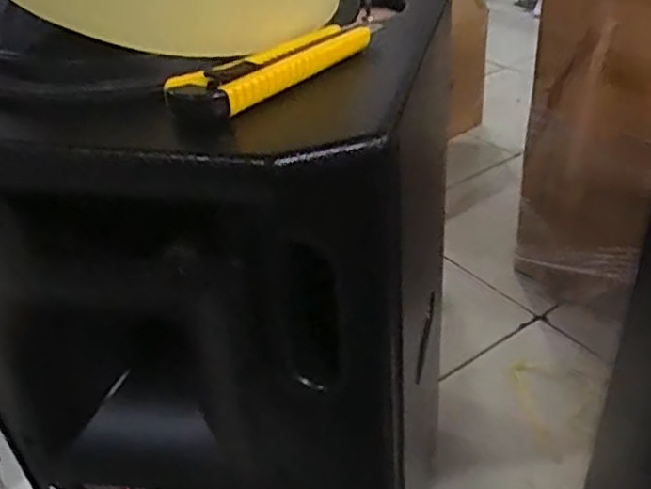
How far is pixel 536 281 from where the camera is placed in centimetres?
112.3

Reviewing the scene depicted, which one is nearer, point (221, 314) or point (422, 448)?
point (221, 314)

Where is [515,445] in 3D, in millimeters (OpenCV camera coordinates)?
(253, 268, 876)

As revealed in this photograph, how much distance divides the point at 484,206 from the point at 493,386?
16.17 inches

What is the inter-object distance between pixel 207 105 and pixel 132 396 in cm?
23.9

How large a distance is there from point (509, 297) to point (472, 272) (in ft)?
0.241

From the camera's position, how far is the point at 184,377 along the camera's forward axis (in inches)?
18.40

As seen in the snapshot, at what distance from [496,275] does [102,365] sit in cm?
80.1

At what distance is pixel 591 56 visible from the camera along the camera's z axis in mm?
881

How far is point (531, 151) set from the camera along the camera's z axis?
1026mm

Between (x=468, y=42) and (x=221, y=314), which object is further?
(x=468, y=42)

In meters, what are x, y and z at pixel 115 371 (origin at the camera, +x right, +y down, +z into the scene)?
(-0.150, 0.091, 0.469)

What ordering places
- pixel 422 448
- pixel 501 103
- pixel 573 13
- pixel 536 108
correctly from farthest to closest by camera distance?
pixel 501 103 → pixel 536 108 → pixel 573 13 → pixel 422 448

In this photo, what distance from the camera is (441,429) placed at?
0.888 metres

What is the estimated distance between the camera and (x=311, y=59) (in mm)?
370

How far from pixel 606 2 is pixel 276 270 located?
66.0 centimetres

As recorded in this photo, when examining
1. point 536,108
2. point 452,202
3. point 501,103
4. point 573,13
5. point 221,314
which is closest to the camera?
point 221,314

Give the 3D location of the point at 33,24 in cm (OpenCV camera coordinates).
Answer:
(-18.2, -13.7, 40.8)

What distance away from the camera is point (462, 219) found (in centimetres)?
120.1

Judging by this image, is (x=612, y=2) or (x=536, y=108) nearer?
(x=612, y=2)

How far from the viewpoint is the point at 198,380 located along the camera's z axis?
1.536 feet

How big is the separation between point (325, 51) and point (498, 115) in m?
1.490

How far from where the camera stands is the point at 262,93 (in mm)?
348
